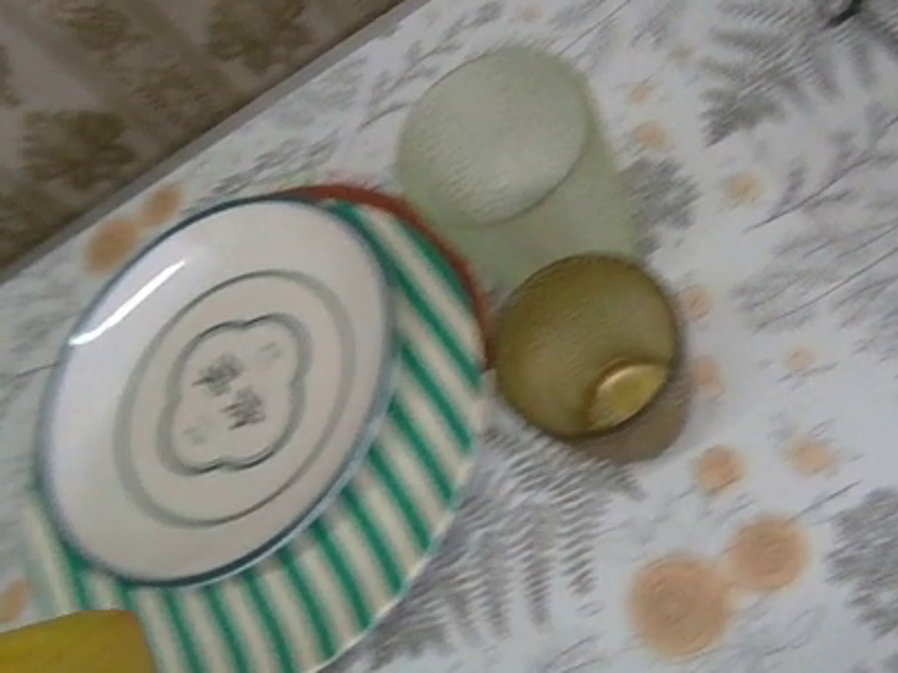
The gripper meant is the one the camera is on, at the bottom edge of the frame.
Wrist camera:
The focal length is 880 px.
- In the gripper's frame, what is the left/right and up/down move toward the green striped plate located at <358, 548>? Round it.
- Move 4 in left and 7 in down.
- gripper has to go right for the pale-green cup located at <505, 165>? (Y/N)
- N
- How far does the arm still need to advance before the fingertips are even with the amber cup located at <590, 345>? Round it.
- That'd be 11 in.
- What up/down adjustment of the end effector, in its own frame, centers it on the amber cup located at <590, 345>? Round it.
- Move 4 in down.
